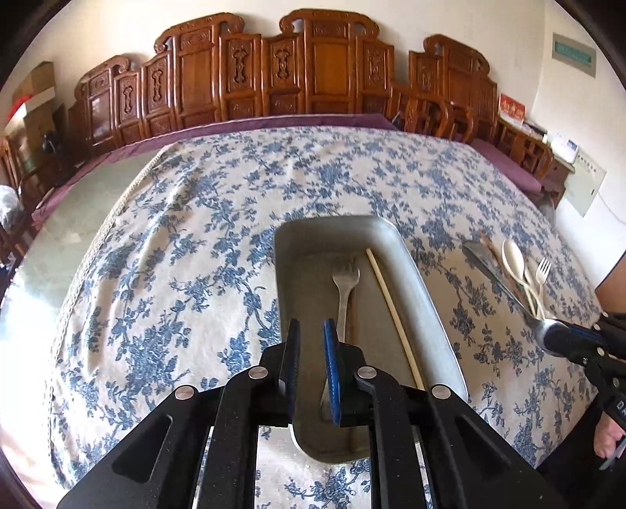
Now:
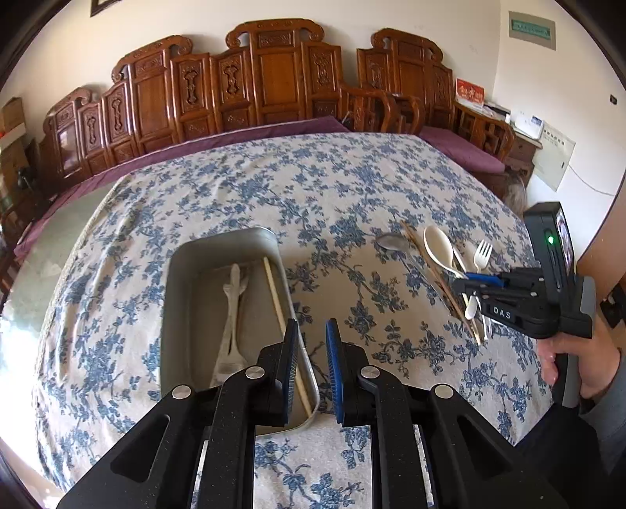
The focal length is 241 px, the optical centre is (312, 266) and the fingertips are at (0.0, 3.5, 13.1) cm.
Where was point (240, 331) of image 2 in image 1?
[353, 327]
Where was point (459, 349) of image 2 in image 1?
[532, 353]
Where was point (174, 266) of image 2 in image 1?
[277, 247]
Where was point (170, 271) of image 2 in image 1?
[265, 252]
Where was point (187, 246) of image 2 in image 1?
[290, 225]
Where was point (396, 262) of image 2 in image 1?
[482, 269]
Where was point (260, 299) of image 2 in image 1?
[367, 294]
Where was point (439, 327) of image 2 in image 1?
[517, 333]
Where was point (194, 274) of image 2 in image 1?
[289, 259]
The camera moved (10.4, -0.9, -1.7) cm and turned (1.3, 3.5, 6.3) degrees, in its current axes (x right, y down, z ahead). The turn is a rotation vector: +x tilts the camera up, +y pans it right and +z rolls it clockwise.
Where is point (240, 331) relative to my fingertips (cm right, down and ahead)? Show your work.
In image 1: (353, 327)
Lens distortion: small
With the camera's turn undone = (353, 327) rotated by (-1.3, -3.5, -6.3) degrees = (345, 328)
Shift in x = 345 - 240 = 105 px
Pixels from centre = 345 - 312 = 33 px
Depth = (focal length × move right - pixels from centre × move ahead) / shift = (241 × 10.4 - 33 × (-1.7)) / 105 = (2506.4 - (-56.1)) / 105 = 2562.5 / 105 = 24.4 cm
Right of the camera ≈ -7.8 cm
Down from the camera ≈ 7.0 cm
Offset = (right, down, depth) - fingertips = (-7.8, 7.0, 24.4) - (0.0, 3.5, 13.1) = (-7.8, 3.5, 11.3) cm
Between the fingers? no
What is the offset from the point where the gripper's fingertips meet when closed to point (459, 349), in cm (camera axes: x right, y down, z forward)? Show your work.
In image 1: (532, 353)
Lens distortion: too large to triangulate
Depth by eye ≈ 21.6 cm
Right of the camera ≈ 16.0 cm
Down from the camera ≈ 9.0 cm
Offset = (right, down, depth) - fingertips = (16.0, 9.0, 21.6) - (0.0, 3.5, 13.1) = (16.0, 5.5, 8.5) cm
Between the fingers? no
